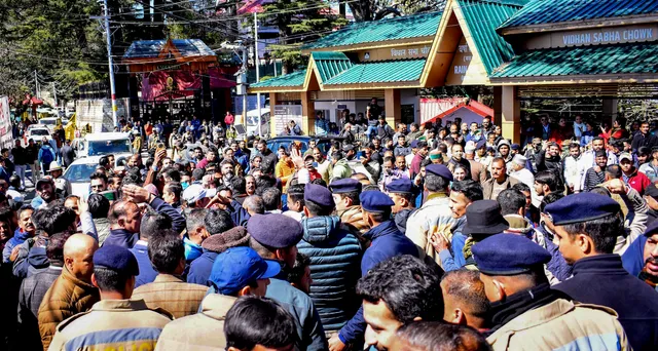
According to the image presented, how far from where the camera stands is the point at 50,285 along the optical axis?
5000mm

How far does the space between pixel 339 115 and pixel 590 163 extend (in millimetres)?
13961

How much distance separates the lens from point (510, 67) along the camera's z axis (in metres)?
17.8

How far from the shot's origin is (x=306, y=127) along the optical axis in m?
26.1

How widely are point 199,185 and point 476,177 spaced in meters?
4.53

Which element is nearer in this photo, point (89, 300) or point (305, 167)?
point (89, 300)

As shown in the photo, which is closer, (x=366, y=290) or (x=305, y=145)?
(x=366, y=290)

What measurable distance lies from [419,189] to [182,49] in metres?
37.4

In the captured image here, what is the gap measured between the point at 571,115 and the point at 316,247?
50.8 feet

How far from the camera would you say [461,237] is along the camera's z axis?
540 centimetres

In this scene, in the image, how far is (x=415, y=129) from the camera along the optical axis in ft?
61.7

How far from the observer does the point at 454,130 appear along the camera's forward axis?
1603 cm

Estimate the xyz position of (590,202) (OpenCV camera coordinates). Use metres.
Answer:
(1.51, 0.16, 3.74)

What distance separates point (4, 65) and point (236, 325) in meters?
57.3

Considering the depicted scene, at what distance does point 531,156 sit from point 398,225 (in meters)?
7.90

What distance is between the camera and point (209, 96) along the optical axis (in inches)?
1815

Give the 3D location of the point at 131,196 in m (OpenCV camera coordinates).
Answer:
(-2.24, 0.24, 7.32)

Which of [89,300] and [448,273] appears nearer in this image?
[448,273]

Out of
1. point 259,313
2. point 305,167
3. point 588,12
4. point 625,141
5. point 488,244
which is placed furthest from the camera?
point 588,12

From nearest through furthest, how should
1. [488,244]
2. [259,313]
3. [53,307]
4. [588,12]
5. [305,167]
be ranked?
[259,313], [488,244], [53,307], [305,167], [588,12]

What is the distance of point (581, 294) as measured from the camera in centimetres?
353

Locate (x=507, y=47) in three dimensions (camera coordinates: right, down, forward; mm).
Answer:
(5227, -3751, 18953)

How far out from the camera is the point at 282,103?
28156 millimetres
